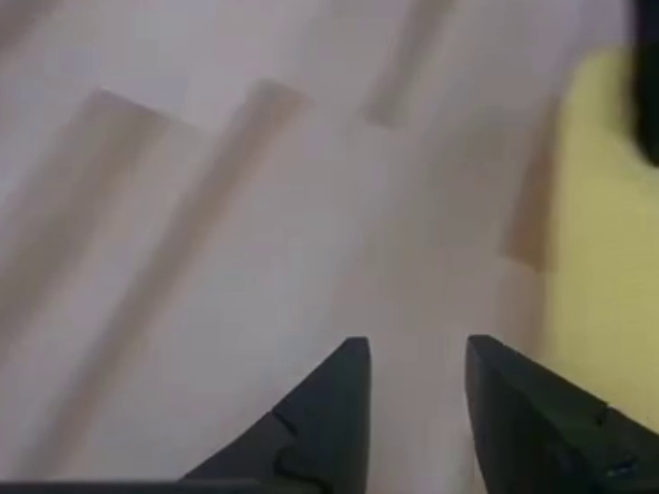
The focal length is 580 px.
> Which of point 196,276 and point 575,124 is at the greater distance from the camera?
point 575,124
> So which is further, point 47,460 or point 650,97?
point 650,97
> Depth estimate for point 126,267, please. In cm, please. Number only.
15.4
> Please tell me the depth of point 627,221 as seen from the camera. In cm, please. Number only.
16.1
